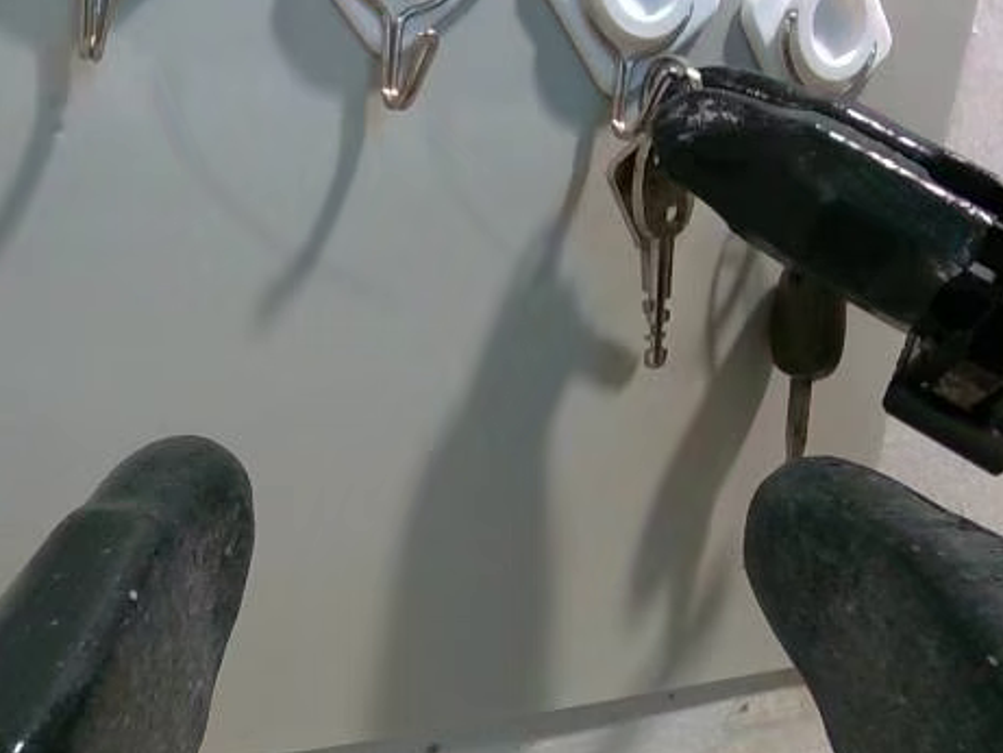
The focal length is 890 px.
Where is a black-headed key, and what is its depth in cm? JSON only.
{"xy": [808, 329], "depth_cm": 23.9}
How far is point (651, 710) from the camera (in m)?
0.278
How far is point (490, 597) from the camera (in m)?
0.241
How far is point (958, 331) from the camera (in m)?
0.162
